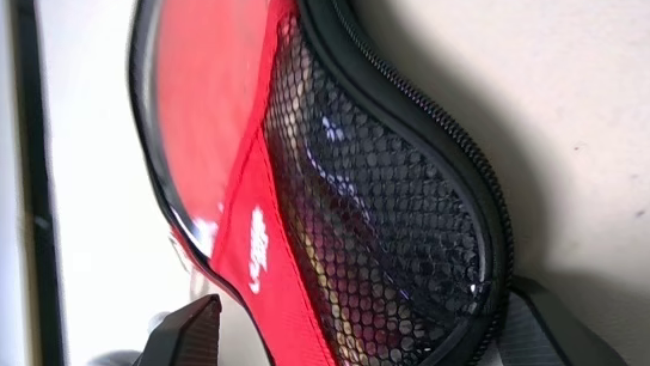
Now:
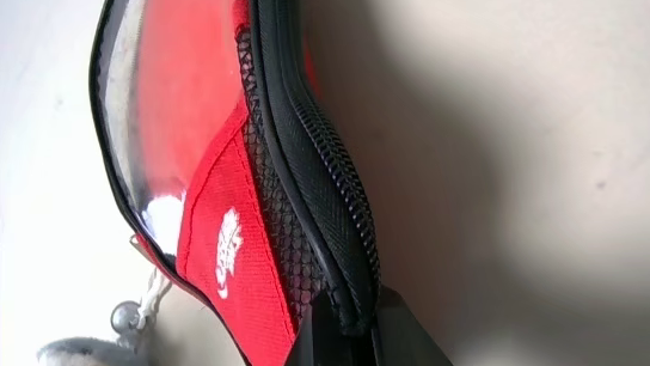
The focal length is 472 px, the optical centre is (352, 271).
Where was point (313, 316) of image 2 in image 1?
moved
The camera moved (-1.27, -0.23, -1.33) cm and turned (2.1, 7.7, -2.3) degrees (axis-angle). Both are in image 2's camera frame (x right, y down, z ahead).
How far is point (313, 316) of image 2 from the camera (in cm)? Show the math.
Same point in image 1: it moved, so can't triangulate
Estimated depth ≈ 10.8 cm
